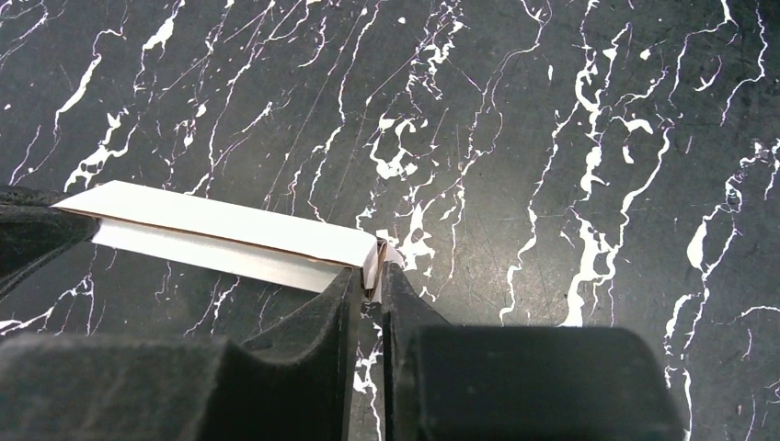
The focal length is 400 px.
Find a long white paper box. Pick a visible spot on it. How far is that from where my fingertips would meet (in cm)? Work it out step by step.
Where the fingertips would meet: pixel (369, 271), depth ≈ 14.9 cm
Long white paper box: pixel (242, 241), depth ≈ 14.8 cm
Ahead = object depth − fingertip depth = 14.8 − 14.9 = -0.1 cm
Right of the fingertips ≈ -4.7 cm
Down from the fingertips ≈ -1.1 cm
Total distance = √(ahead² + right² + down²) = √((-0.1)² + (-4.7)² + (-1.1)²) = 4.8 cm
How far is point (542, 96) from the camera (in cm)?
24.6
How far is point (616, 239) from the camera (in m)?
0.227
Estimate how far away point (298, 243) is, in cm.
14.9
